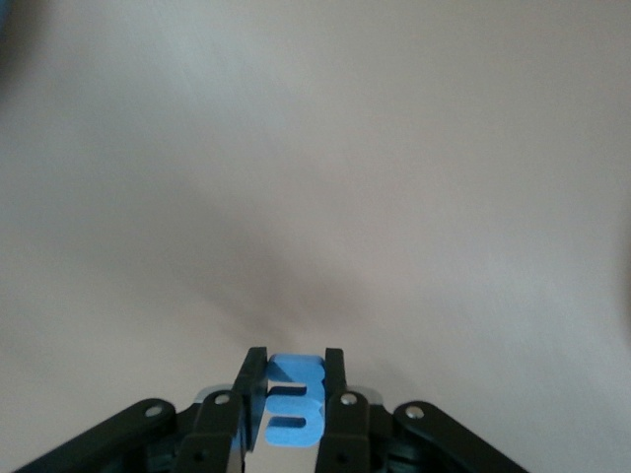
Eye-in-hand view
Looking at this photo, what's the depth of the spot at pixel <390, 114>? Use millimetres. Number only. 196
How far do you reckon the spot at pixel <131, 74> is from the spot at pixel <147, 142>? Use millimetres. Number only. 38
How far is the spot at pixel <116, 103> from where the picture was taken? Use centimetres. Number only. 20.9
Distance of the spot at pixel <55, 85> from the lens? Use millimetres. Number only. 212
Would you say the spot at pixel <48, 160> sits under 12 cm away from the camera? No
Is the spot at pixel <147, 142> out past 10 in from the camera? No
